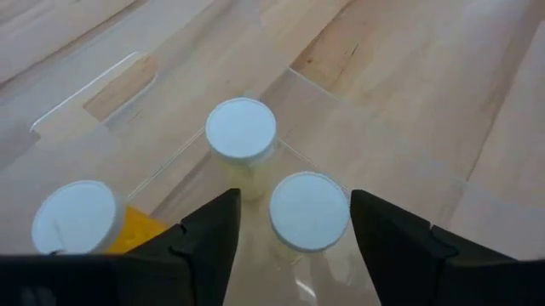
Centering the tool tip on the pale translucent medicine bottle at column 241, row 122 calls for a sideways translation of 0.02 meters to the left.
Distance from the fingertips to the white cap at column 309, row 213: 0.02 meters.
